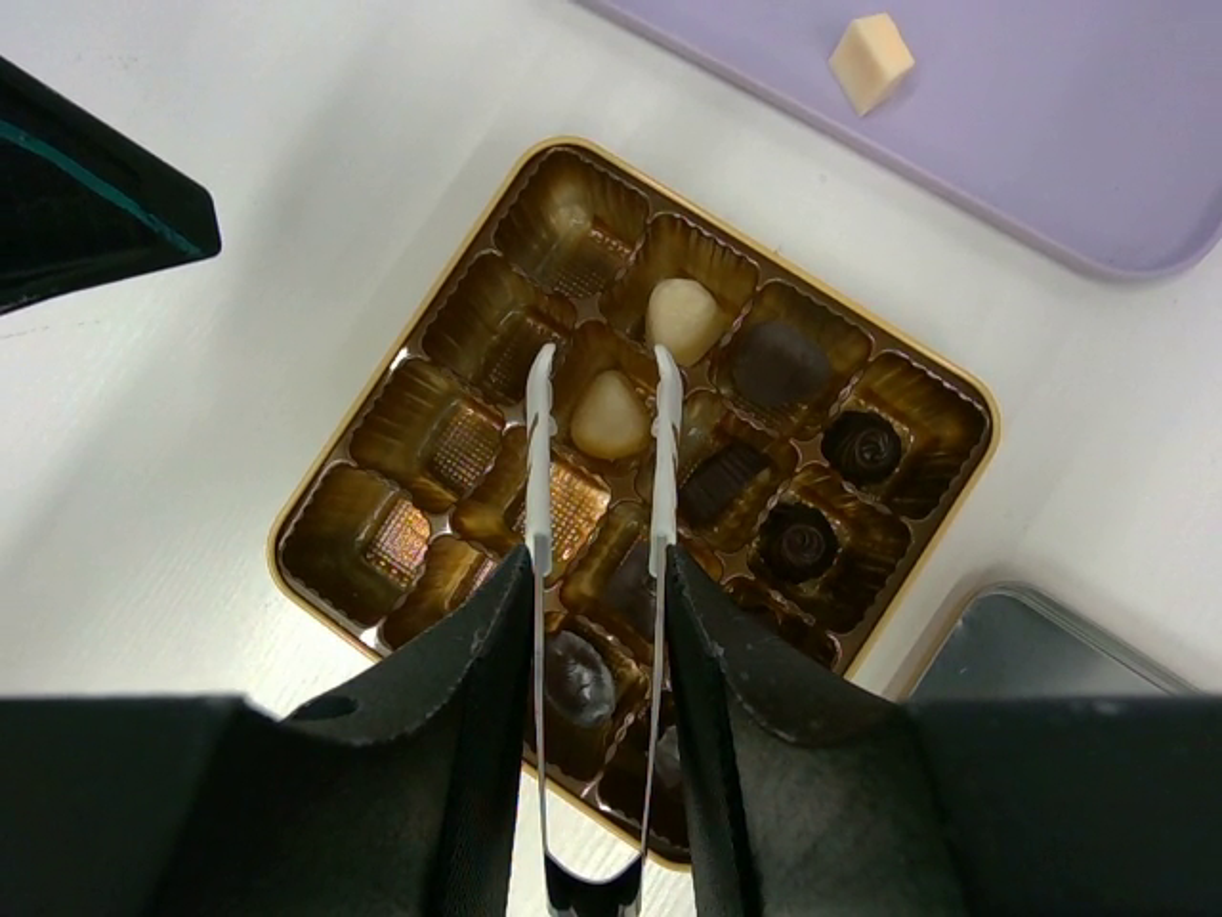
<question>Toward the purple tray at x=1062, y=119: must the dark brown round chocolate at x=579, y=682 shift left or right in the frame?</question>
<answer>right</answer>
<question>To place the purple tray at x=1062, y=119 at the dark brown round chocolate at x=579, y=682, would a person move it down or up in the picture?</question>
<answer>down</answer>
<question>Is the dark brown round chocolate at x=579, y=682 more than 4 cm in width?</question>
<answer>no</answer>
